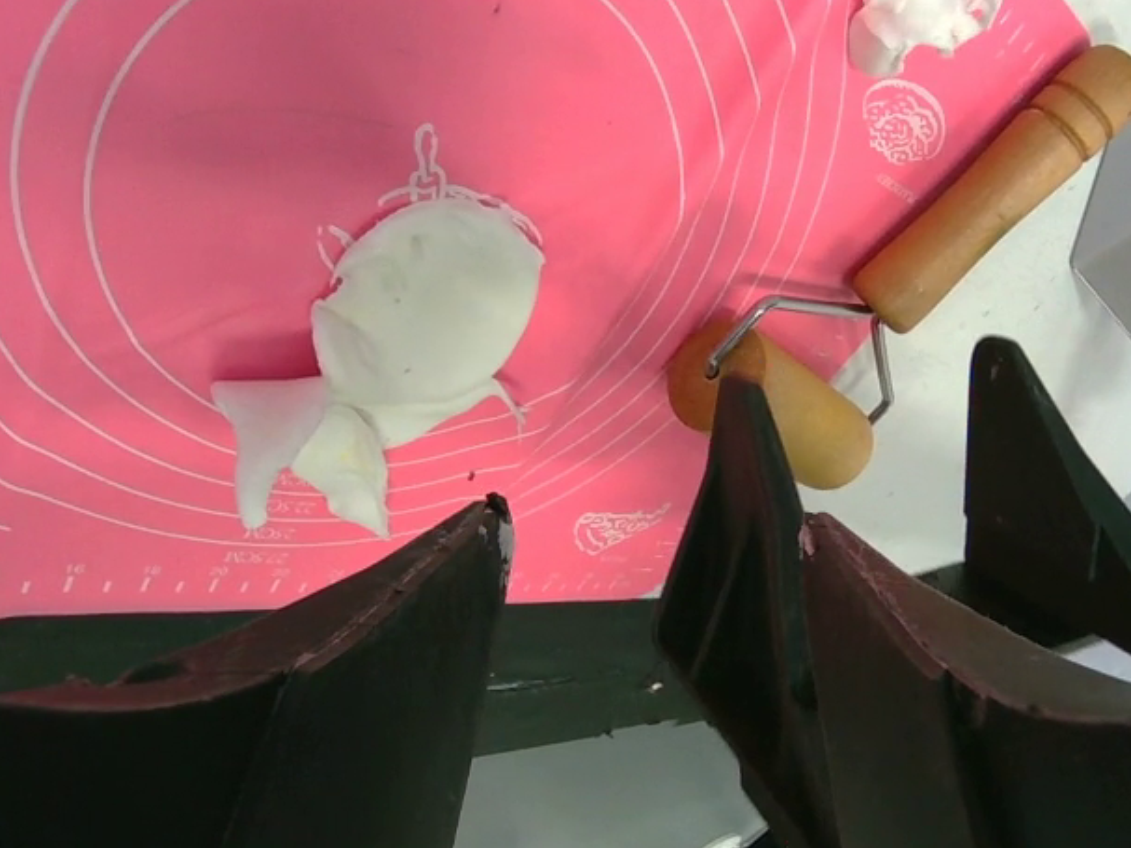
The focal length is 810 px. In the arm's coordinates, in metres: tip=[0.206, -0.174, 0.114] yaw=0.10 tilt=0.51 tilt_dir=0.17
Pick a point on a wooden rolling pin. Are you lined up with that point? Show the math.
Wooden rolling pin: at (1087, 101)
Spot straight below the gripper: (469, 233)
Offset right in the image ≈ 0.204 m
Offset up in the image ≈ -0.002 m
Image right, in the arm's axes = (cos(yaw), sin(yaw)) = (cos(0.10), sin(0.10)) = (0.995, 0.100)
Image up, in the arm's axes = (-sin(yaw), cos(yaw)) = (-0.100, 0.995)
Move = offset right × image right + offset up × image up = 0.204 × (0.995, 0.100) + (-0.002) × (-0.100, 0.995) = (0.203, 0.018) m
Target = tip + move = (0.206, -0.174) + (0.203, 0.018) = (0.409, -0.156) m
Length of the move = √(0.203² + 0.018²) = 0.204 m
Lined up (within 0.02 m)? 0.204 ≥ 0.02, so no
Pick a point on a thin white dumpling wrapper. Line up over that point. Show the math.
Thin white dumpling wrapper: at (423, 315)
Spot straight below the gripper: (469, 233)
Offset right in the image ≈ -0.018 m
Offset up in the image ≈ -0.019 m
Image right, in the arm's axes = (cos(yaw), sin(yaw)) = (cos(0.10), sin(0.10)) = (0.995, 0.100)
Image up, in the arm's axes = (-sin(yaw), cos(yaw)) = (-0.100, 0.995)
Move = offset right × image right + offset up × image up = -0.018 × (0.995, 0.100) + (-0.019) × (-0.100, 0.995) = (-0.016, -0.021) m
Target = tip + move = (0.206, -0.174) + (-0.016, -0.021) = (0.190, -0.195) m
Length of the move = √((-0.016)² + (-0.021)²) = 0.026 m
Lined up before the move (within 0.02 m)? 0.026 ≥ 0.02, so no
